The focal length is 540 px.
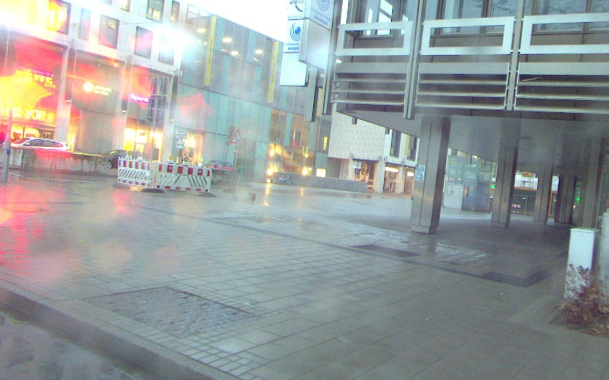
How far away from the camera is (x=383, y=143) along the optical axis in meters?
74.6

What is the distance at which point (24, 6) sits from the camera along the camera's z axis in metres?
11.9

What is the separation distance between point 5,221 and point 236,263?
15.9ft

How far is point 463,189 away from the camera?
4128 centimetres

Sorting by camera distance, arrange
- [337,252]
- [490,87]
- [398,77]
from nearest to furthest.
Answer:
[337,252] < [490,87] < [398,77]

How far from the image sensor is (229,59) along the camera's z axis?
214 feet

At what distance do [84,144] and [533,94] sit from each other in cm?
4936

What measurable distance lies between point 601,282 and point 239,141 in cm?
2101

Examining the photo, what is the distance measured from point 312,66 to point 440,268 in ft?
22.3

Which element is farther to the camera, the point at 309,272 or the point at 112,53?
the point at 112,53

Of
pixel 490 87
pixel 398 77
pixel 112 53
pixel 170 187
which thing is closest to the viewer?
pixel 490 87

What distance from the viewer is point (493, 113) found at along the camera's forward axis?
12739 mm

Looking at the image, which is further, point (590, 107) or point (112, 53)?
point (112, 53)

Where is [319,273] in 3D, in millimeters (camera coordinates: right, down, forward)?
(234, 1148, 7665)

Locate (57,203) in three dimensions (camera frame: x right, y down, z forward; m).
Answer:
(-5.62, 0.30, 13.38)

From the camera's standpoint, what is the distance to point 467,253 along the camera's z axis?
11.3 m

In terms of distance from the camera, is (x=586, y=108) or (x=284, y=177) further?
(x=284, y=177)

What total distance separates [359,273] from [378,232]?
5.92 m

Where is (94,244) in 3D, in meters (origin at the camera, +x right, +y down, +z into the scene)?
(-3.02, 0.77, 8.38)

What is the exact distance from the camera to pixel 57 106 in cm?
5136

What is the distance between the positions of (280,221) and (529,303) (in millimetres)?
8189

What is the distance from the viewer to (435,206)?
14.1 m

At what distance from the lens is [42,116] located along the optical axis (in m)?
52.6
